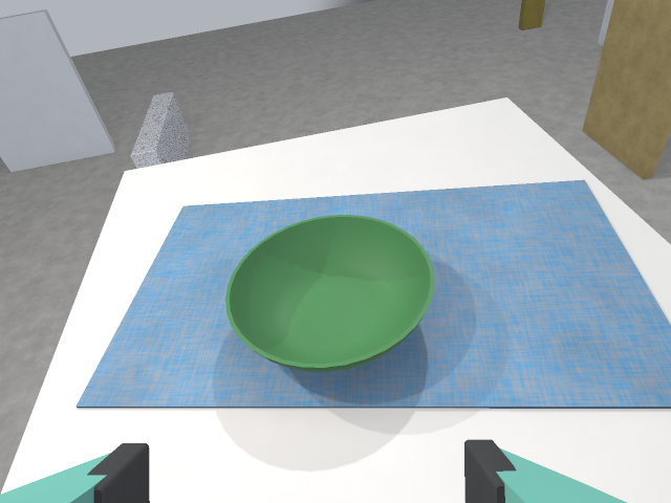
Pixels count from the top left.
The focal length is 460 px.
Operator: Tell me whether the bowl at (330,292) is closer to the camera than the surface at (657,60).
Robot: yes
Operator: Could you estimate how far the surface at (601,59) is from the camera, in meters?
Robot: 1.921 meters
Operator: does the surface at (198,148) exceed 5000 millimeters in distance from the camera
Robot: no
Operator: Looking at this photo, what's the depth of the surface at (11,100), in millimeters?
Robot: 2361 millimeters
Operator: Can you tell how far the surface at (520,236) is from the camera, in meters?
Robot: 0.424 meters
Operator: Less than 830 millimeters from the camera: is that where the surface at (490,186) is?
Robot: yes
